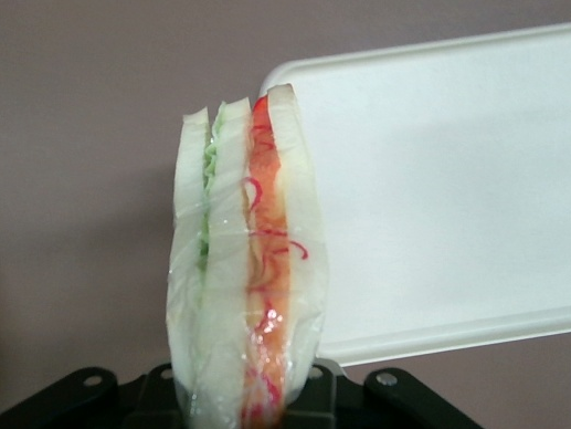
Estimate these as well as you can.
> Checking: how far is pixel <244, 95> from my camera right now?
Approximately 36.0 centimetres.
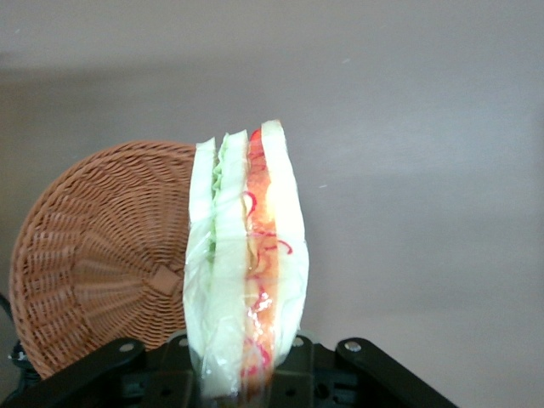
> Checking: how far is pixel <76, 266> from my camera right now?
Approximately 36.6 centimetres.
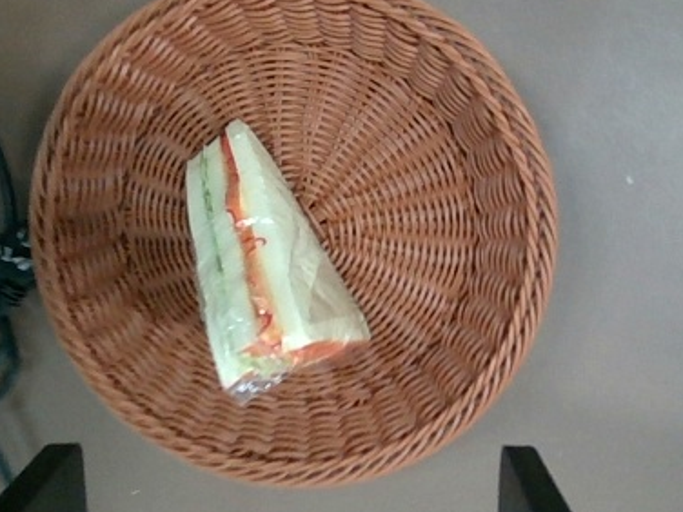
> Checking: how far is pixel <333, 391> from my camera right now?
Approximately 44.7 centimetres.
